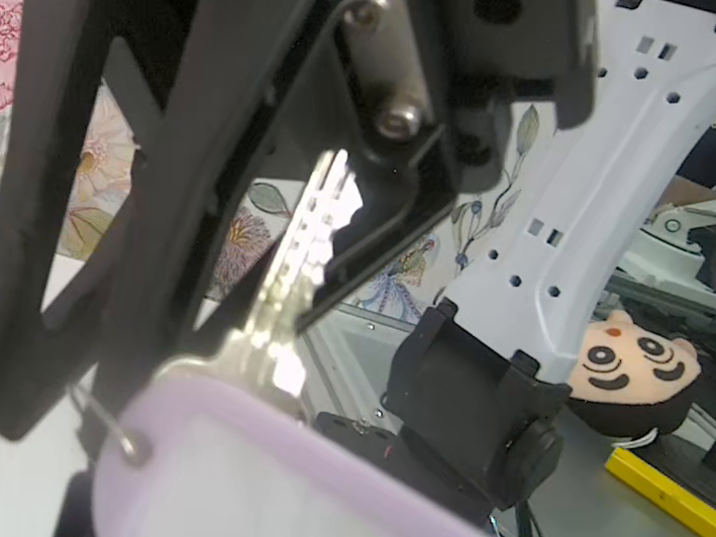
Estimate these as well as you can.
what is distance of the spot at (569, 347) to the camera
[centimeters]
Roughly 44.5 cm

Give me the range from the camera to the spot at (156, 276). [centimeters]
Roughly 8.2 cm

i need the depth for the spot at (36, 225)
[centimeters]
Roughly 9.3 cm

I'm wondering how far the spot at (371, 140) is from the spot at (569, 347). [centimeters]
Roughly 34.4 cm

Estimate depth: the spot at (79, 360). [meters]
Roughly 0.108 m

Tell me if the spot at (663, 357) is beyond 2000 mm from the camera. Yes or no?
No

